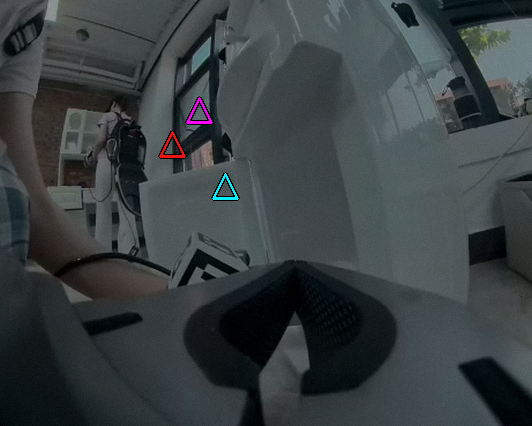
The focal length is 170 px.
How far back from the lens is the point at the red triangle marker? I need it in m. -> 2.05 meters
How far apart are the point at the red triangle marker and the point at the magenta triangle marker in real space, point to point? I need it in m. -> 0.68 meters
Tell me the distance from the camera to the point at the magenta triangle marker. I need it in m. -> 1.63 meters
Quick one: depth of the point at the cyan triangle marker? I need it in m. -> 0.39 meters
